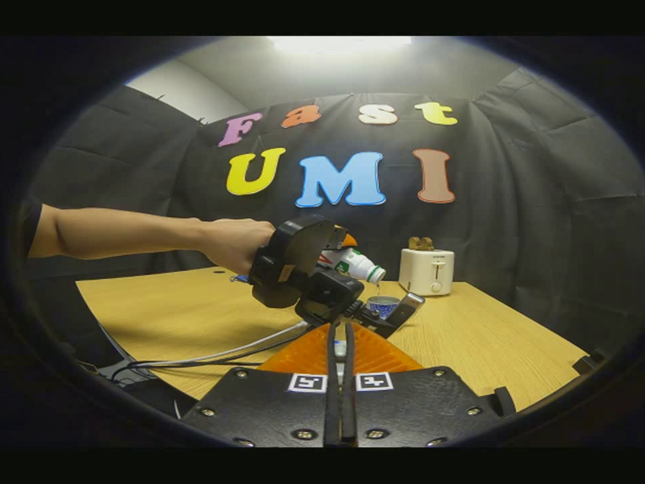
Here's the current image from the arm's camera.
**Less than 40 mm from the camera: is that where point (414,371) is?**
No

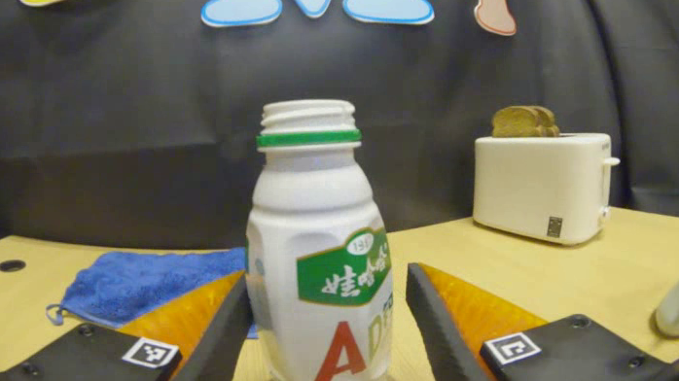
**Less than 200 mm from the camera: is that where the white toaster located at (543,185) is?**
No

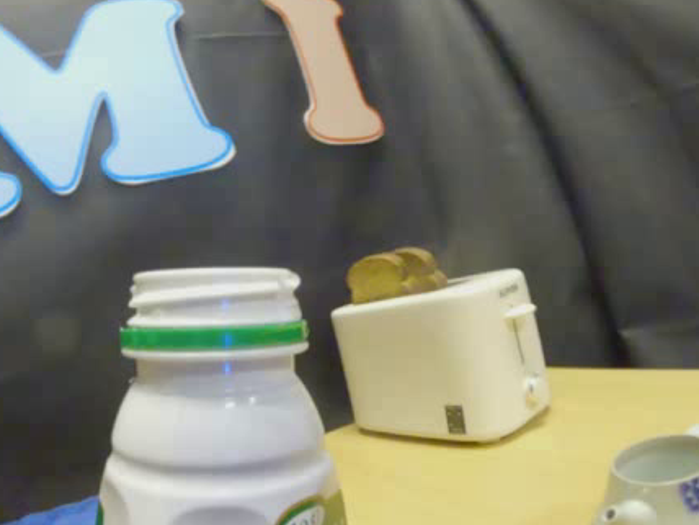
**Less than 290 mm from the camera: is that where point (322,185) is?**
No

